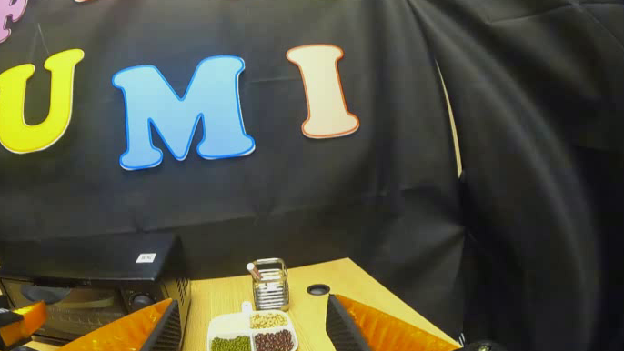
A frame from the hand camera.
The spot at pixel (115,295) has a depth from the camera of 32cm.
The spot at pixel (268,145) has a depth from the camera of 70cm.
The spot at pixel (487,163) has a depth from the camera of 73cm.
The spot at pixel (479,136) has a depth from the camera of 74cm.
The spot at pixel (453,295) has a depth from the camera of 85cm.
